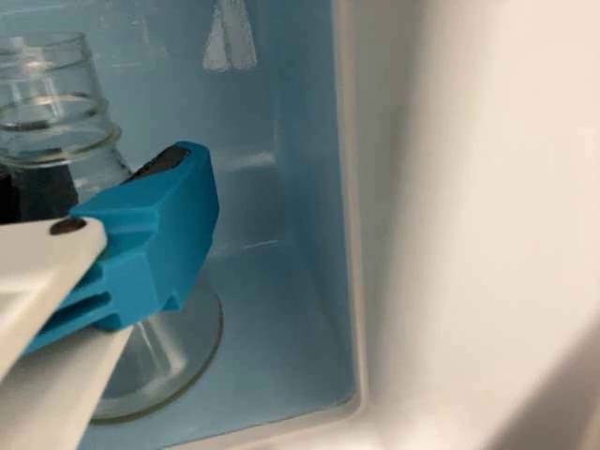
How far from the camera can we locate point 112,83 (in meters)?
0.20

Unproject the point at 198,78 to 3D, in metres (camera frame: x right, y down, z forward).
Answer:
(-0.050, -0.075, 0.208)

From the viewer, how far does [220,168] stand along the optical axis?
210 mm

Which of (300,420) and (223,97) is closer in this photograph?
(300,420)

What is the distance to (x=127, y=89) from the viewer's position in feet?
0.67

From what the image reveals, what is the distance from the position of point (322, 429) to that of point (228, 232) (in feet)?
0.36

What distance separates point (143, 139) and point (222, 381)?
12.9 centimetres

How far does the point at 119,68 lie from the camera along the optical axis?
202mm

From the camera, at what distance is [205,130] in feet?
0.71

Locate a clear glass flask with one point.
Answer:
(47, 95)

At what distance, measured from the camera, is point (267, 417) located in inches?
5.97

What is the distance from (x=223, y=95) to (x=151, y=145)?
0.152ft

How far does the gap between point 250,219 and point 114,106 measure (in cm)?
8.9

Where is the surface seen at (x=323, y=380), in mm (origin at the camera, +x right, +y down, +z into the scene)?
(11, 60, 160)

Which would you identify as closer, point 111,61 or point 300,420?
point 300,420

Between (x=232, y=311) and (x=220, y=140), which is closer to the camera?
(x=232, y=311)

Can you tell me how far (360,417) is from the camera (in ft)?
0.48

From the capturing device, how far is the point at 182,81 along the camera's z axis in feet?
0.68
